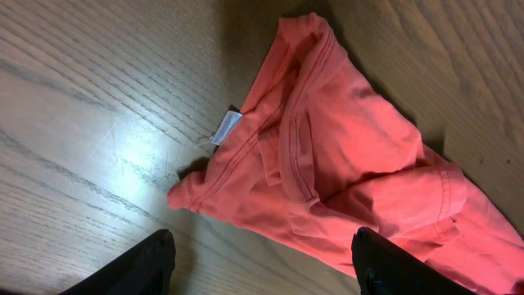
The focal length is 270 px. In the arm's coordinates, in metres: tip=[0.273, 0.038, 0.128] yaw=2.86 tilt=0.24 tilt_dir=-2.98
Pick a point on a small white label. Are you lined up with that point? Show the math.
Small white label: pixel (233, 115)
Going straight down, the gripper lands at: (227, 133)
Offset right in the image ≈ 0.005 m
Offset up in the image ≈ 0.014 m
Image right, in the arm's axes = (cos(yaw), sin(yaw)) = (cos(2.86), sin(2.86)) = (-0.961, 0.278)
Image up, in the arm's axes = (-sin(yaw), cos(yaw)) = (-0.278, -0.961)
Move = offset right × image right + offset up × image up = 0.005 × (-0.961, 0.278) + 0.014 × (-0.278, -0.961) = (-0.009, -0.012) m
Goal = tip + move = (0.273, 0.038) + (-0.009, -0.012) = (0.264, 0.026) m
Length of the move = √((-0.009)² + (-0.012)²) = 0.015 m
Lined up (within 0.02 m)? 0.015 < 0.02, so yes
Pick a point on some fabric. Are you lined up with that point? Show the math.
Fabric: pixel (324, 168)
Going straight down, the gripper lands at: (227, 133)
Offset right in the image ≈ 0.086 m
Offset up in the image ≈ -0.037 m
Image right, in the arm's axes = (cos(yaw), sin(yaw)) = (cos(2.86), sin(2.86)) = (-0.961, 0.278)
Image up, in the arm's axes = (-sin(yaw), cos(yaw)) = (-0.278, -0.961)
Move = offset right × image right + offset up × image up = 0.086 × (-0.961, 0.278) + (-0.037) × (-0.278, -0.961) = (-0.072, 0.059) m
Goal = tip + move = (0.273, 0.038) + (-0.072, 0.059) = (0.201, 0.097) m
Length of the move = √((-0.072)² + 0.059²) = 0.093 m
Lined up (within 0.02 m)? 0.093 ≥ 0.02, so no
